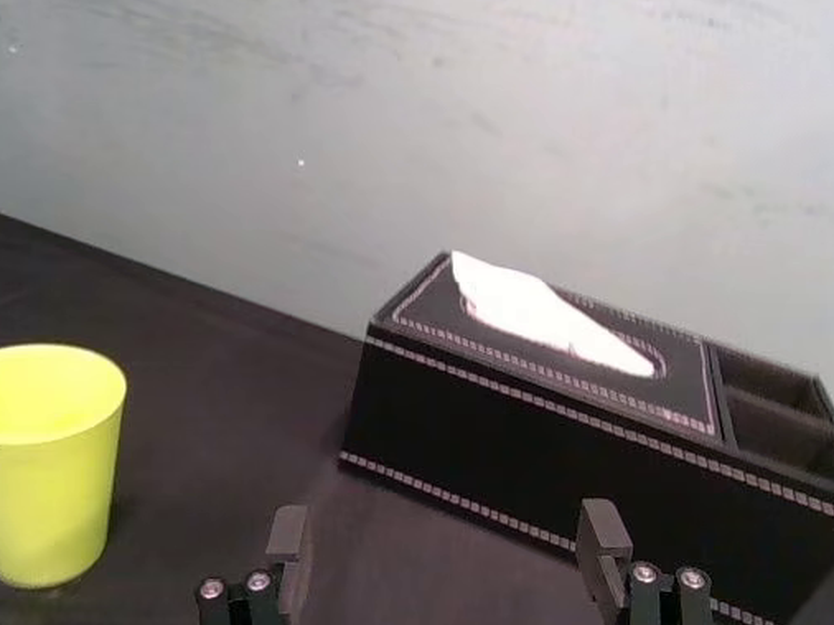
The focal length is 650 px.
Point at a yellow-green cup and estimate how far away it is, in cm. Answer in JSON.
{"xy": [28, 462], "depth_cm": 21.8}
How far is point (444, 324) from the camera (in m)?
0.325
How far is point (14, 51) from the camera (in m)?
0.783
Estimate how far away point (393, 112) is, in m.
0.667
